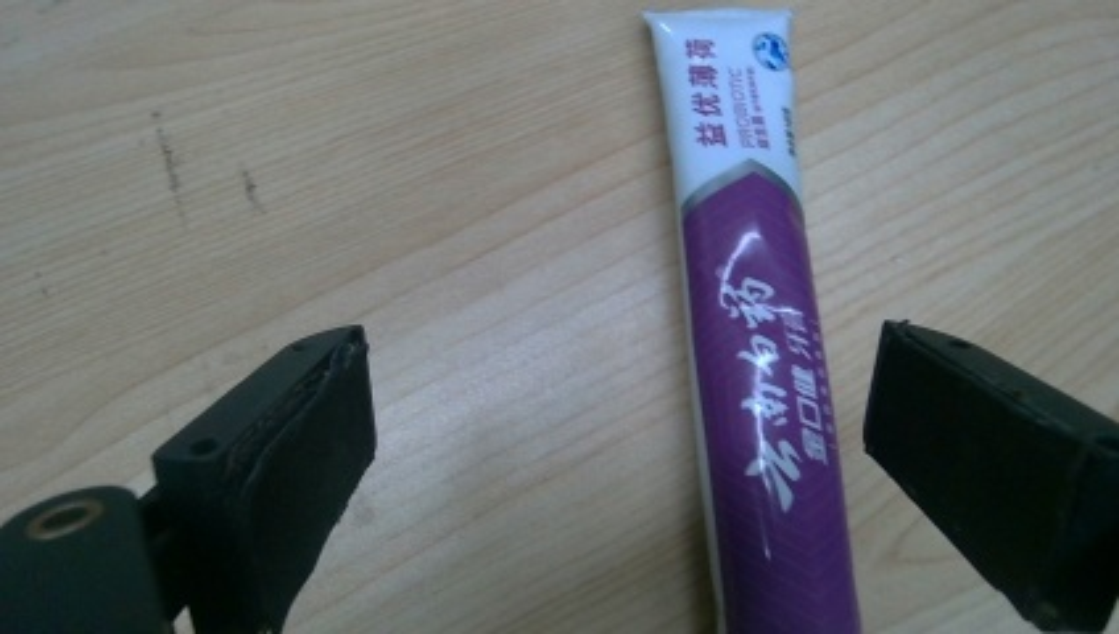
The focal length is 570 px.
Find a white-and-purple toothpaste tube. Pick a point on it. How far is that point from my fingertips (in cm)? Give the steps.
Where the fingertips would meet: at (611, 350), depth ≈ 11.2 cm
White-and-purple toothpaste tube: at (764, 397), depth ≈ 12.9 cm
Ahead = object depth − fingertip depth = 12.9 − 11.2 = 1.7 cm
Right of the fingertips ≈ 3.6 cm
Down from the fingertips ≈ 1.2 cm
Straight-line distance = √(ahead² + right² + down²) = √(1.7² + 3.6² + 1.2²) = 4.2 cm
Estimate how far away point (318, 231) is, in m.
0.17
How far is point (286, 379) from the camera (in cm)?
7.4
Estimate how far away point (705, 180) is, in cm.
14.8
